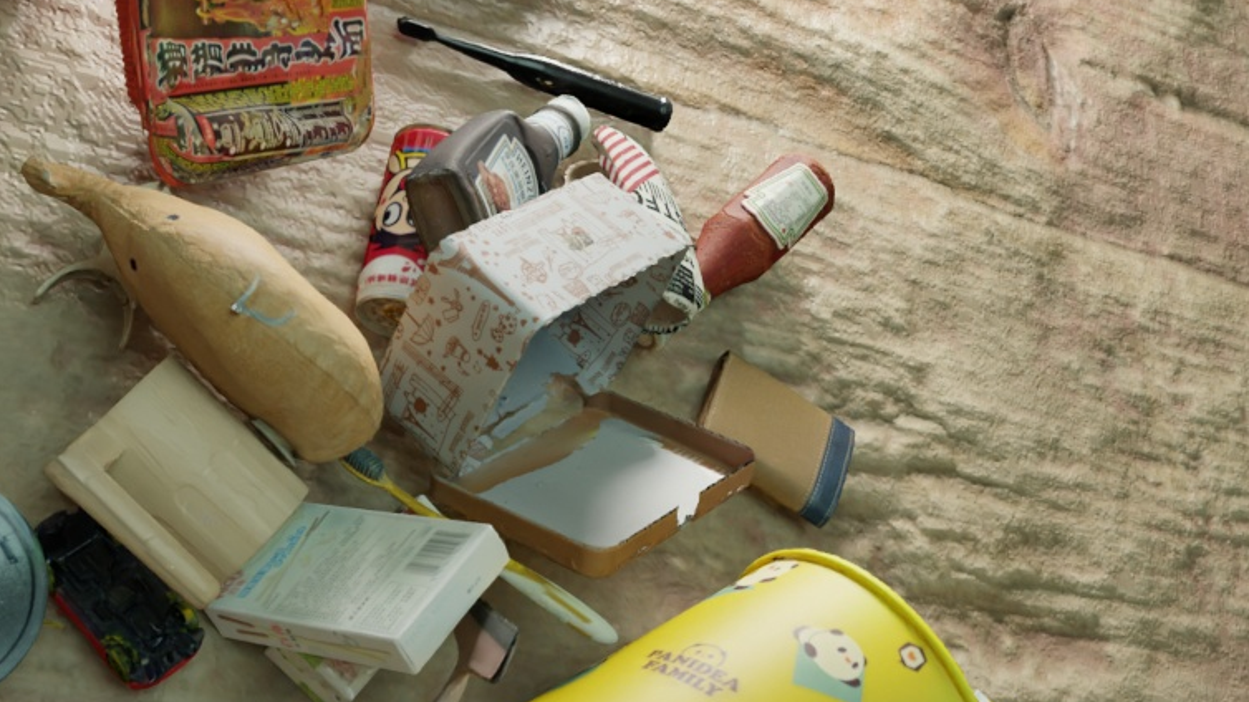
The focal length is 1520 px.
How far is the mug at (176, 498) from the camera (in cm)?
78.9
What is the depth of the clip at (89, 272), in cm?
86.3
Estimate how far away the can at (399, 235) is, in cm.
95.6
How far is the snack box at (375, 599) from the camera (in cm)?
79.8
